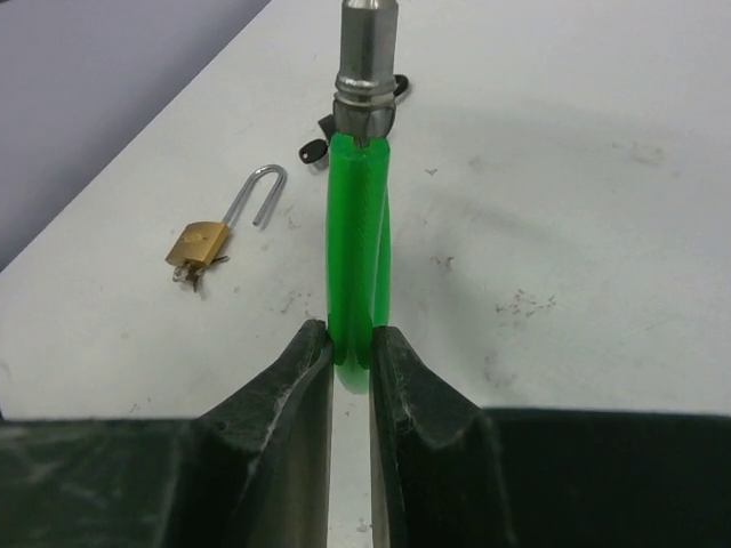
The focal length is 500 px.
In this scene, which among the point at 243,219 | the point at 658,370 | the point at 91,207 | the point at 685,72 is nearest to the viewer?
the point at 658,370

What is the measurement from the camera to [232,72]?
2.167ft

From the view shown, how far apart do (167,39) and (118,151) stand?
6.77 inches

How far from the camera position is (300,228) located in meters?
0.449

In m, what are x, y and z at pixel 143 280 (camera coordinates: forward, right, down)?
(0.502, -0.226, 0.006)

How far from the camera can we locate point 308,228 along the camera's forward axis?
0.445 metres

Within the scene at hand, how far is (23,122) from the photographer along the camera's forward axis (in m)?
0.614

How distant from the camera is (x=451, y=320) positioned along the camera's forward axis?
0.342 m

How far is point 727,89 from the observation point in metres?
0.351

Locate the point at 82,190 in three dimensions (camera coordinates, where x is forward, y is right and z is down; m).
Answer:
(0.695, -0.401, -0.119)

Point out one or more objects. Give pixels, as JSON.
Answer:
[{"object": "springy green cable", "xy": [354, 250]}]

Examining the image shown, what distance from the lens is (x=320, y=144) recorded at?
1.548ft

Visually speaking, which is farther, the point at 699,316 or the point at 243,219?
the point at 243,219

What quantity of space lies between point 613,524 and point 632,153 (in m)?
0.382

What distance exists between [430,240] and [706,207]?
0.182 meters

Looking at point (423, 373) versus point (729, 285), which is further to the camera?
point (729, 285)

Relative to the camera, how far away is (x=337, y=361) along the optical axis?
0.434 feet

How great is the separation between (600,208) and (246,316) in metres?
0.286
